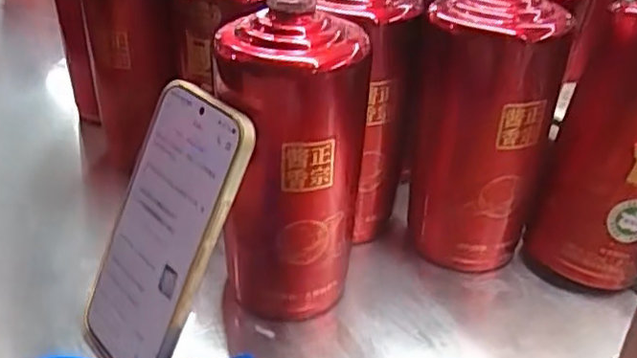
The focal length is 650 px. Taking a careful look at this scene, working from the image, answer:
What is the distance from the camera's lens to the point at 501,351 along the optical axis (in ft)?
1.265

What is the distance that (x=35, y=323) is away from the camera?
402mm

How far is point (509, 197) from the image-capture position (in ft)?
1.327

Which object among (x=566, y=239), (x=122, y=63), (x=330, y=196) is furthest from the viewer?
(x=122, y=63)

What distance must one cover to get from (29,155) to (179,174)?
1017 mm

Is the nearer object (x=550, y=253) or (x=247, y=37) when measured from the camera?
(x=247, y=37)

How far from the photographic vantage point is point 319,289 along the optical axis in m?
0.394

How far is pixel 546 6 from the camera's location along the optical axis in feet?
1.231

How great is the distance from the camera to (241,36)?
1.131 ft

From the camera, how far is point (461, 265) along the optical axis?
44.3cm

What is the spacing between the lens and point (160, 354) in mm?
342

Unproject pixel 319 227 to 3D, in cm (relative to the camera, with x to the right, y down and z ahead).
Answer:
(0.0, 2.7, 36.4)

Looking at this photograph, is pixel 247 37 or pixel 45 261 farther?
pixel 45 261

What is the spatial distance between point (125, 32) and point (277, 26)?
0.503 ft

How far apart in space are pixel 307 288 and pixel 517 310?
13.4 cm

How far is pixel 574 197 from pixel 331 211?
15.5 cm

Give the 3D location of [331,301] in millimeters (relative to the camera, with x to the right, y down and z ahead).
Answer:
(8, 76, 408)

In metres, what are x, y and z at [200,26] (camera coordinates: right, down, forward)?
(-0.075, -0.097, 0.409)

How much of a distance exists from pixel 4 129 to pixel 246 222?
1000 millimetres

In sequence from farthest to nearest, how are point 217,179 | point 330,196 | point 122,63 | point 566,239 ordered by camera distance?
1. point 122,63
2. point 566,239
3. point 330,196
4. point 217,179

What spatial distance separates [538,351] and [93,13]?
0.367 metres

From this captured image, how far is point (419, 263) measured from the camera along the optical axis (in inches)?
17.90
